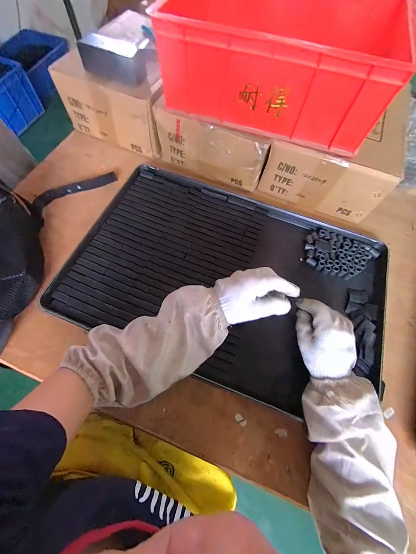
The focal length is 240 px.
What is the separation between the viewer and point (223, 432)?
370 mm

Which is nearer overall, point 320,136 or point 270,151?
point 320,136

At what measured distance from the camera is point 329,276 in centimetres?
48.5

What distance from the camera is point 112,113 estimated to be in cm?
54.7

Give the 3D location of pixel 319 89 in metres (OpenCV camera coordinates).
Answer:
(0.175, -0.295, 0.373)

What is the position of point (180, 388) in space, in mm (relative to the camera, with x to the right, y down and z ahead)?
(-46, 185, 392)

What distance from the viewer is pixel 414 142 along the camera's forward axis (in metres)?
0.615

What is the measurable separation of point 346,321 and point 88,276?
455mm

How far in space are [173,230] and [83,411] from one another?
352mm

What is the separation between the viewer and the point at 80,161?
0.595 meters

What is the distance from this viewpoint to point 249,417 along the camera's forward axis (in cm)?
37.8

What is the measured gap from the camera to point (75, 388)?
0.310 meters

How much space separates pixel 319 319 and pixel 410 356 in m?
0.224

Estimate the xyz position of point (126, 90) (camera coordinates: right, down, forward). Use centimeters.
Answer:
(-17.2, -39.7, 50.4)

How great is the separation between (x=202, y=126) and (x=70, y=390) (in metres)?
0.521

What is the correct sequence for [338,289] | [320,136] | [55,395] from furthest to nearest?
[338,289], [320,136], [55,395]

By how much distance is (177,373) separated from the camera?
354 millimetres

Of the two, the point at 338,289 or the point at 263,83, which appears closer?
the point at 263,83

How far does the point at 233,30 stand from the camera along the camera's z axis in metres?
0.353

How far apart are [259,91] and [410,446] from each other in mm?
615

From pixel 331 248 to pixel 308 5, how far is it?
0.519 metres

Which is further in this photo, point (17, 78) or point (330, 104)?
point (17, 78)

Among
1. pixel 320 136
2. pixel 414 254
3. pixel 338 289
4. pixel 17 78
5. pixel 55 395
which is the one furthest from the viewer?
pixel 17 78
